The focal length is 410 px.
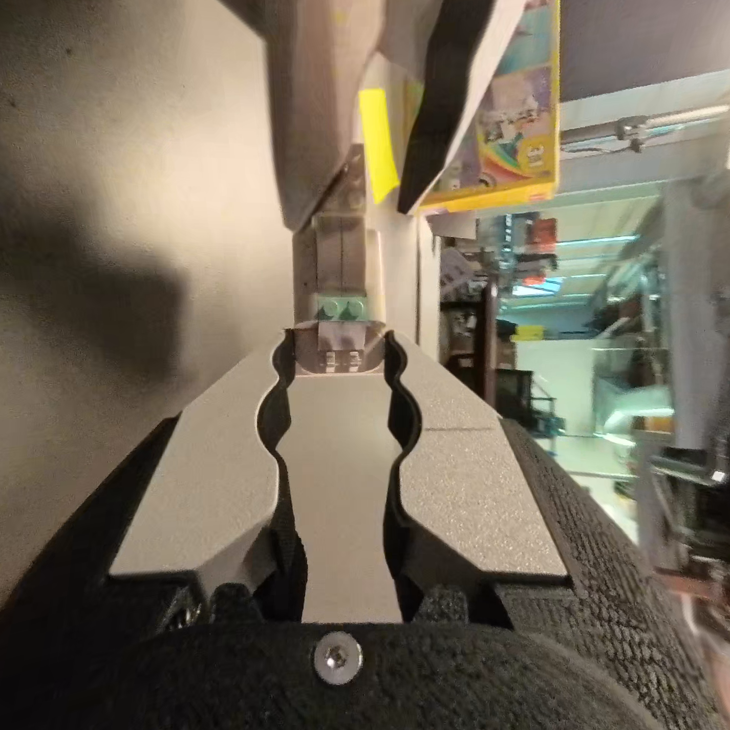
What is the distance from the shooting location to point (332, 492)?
24.5 centimetres

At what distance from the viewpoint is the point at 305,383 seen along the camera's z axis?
0.214 metres

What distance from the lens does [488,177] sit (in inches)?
16.35

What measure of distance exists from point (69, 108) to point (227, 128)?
0.220ft

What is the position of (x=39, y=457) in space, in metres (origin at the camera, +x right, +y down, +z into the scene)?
(-0.073, 0.021, 0.087)

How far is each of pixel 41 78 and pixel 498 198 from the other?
0.417 m

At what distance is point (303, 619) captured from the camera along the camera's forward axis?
0.681ft

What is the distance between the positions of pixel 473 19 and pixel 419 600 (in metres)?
0.366

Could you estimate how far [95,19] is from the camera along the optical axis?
0.333 feet

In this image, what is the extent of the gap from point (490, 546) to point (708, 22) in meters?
2.467

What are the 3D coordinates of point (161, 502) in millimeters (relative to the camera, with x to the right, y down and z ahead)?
(-37, 25, 72)

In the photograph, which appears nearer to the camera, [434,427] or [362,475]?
[434,427]

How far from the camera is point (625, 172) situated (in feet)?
15.639

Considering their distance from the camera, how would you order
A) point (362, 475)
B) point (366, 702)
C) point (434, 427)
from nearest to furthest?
point (366, 702), point (434, 427), point (362, 475)

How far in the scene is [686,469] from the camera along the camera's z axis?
451.4cm

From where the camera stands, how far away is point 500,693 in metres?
0.047

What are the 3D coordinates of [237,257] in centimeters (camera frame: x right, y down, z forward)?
(-5.0, -4.1, 15.8)

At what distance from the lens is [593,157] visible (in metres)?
4.859

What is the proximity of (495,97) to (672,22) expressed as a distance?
6.464 feet

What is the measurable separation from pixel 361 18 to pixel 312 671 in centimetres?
11.3

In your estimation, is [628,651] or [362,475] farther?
[362,475]

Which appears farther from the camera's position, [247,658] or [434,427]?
[434,427]

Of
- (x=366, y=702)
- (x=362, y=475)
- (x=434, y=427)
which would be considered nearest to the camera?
(x=366, y=702)
